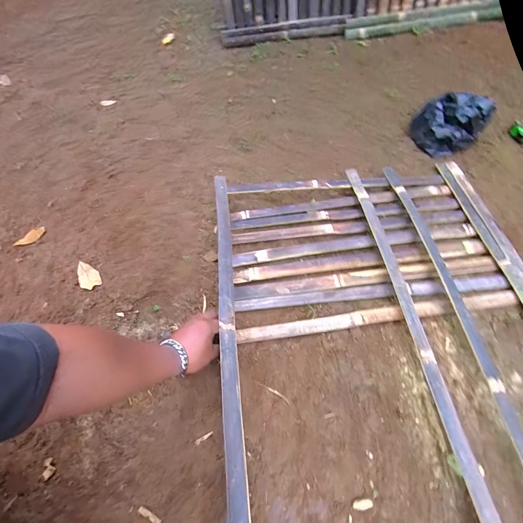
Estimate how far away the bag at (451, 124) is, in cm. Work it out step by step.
Edges: (409, 123), (489, 122)
True size ≈ 22.2 cm
Size in the image = √((489 - 409)² + (123 - 122)²) = 80 px
Focal length ≈ 300 px
Depth = focal length × true size / size in the image = 300 × 22.2 / 80 = 83.2 cm
